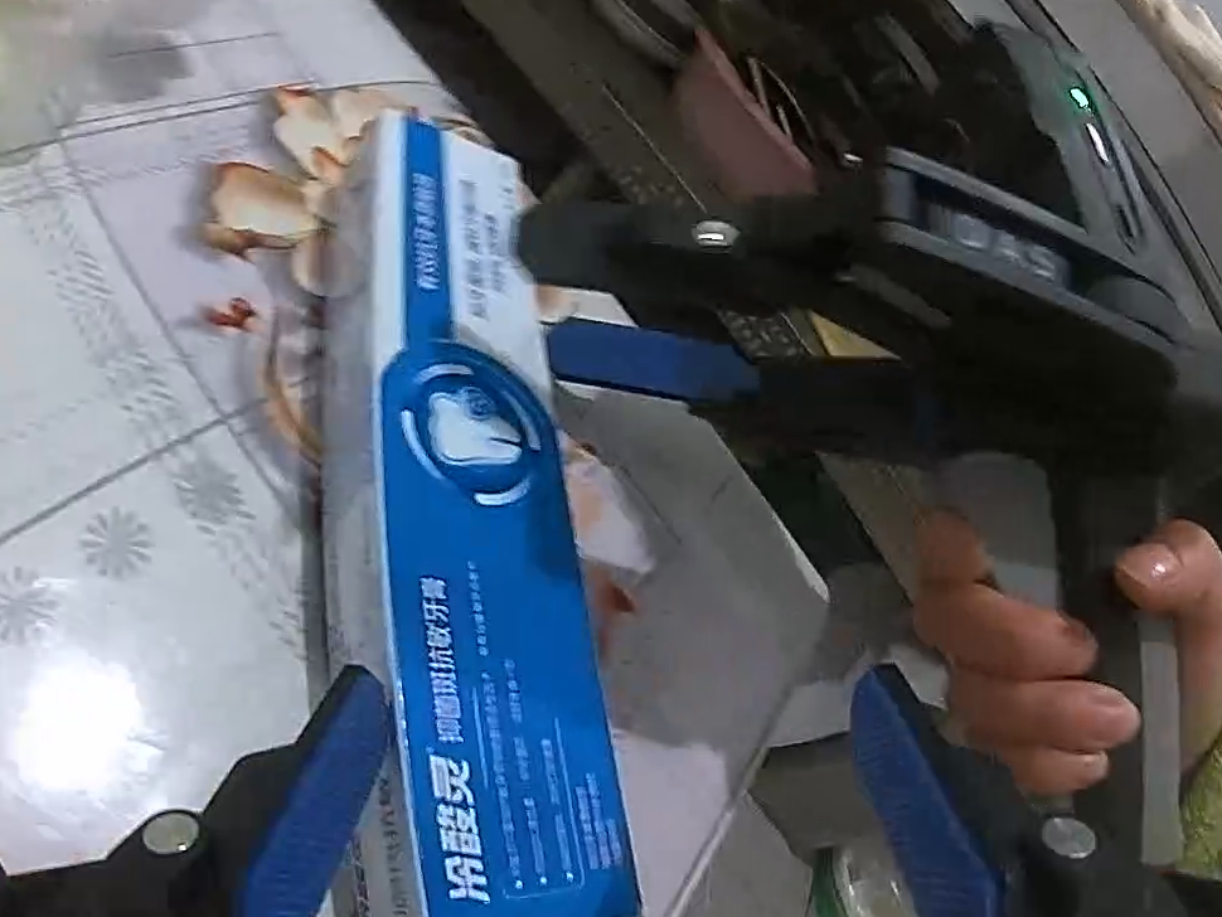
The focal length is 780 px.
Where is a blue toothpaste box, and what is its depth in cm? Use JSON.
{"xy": [495, 837], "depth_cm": 13.7}
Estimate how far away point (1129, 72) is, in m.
0.379
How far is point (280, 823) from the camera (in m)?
0.079
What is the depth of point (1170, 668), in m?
0.153
